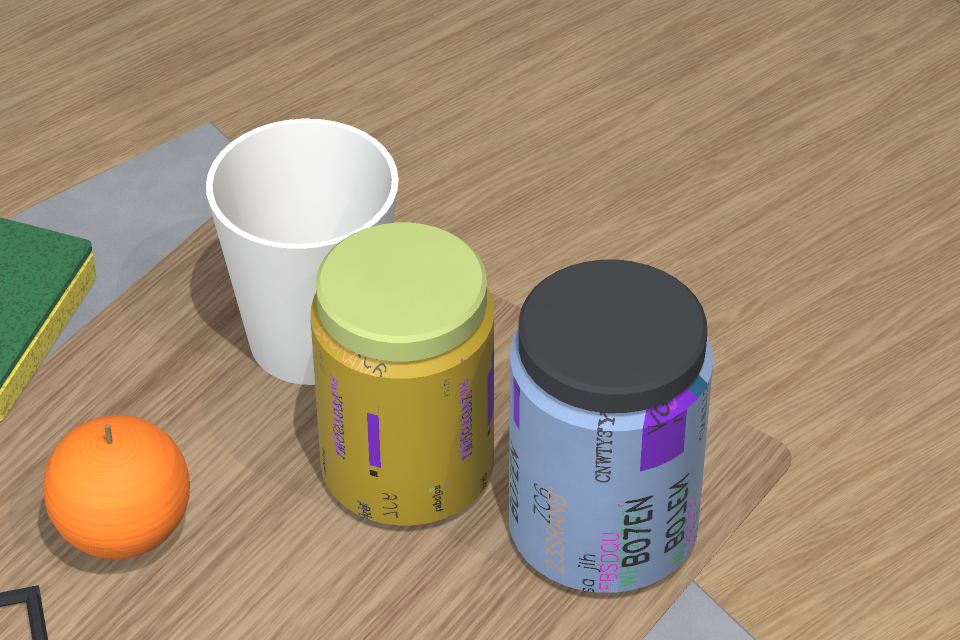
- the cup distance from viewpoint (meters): 1.210
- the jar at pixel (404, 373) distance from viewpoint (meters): 1.071
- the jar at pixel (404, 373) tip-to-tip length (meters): 0.134
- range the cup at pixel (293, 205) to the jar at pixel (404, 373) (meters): 0.168
